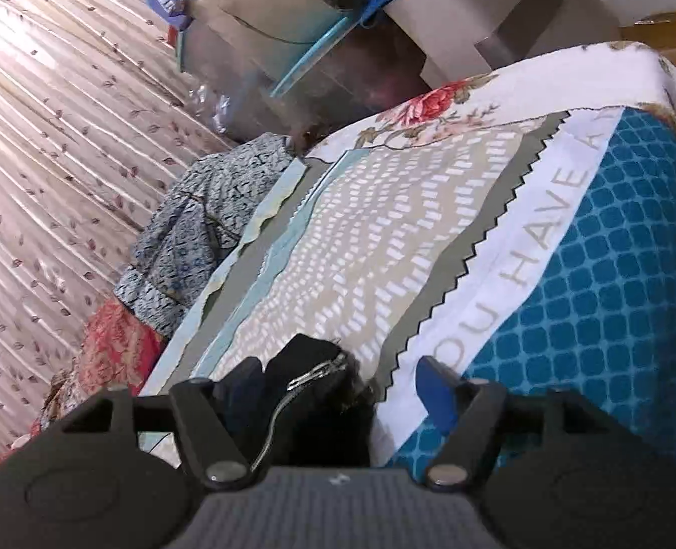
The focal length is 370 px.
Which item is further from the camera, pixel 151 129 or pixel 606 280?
pixel 151 129

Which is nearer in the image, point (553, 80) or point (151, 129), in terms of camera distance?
point (553, 80)

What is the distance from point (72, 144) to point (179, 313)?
3.042ft

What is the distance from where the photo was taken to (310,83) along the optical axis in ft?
1.990

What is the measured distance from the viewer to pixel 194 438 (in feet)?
0.211

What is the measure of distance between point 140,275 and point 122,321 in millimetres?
111

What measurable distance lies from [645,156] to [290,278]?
12.06 inches

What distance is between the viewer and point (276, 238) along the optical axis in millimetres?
513

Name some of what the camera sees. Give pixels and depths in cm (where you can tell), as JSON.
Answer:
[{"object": "pale curtain", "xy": [44, 179], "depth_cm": 102.7}, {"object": "silver zipper", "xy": [315, 372]}]

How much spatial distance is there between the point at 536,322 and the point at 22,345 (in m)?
1.612

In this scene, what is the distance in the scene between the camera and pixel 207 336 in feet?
1.699

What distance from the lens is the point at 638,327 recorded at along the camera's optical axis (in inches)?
3.61

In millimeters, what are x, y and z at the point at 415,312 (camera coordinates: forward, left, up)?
(173, -37, -18)

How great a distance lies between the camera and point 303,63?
1.781 ft

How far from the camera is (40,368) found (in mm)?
1081

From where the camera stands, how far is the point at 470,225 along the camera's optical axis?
17.5cm

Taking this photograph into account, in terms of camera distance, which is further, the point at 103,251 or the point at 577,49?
the point at 103,251

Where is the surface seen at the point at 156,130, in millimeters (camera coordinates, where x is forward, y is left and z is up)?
(1188, 669, 532)
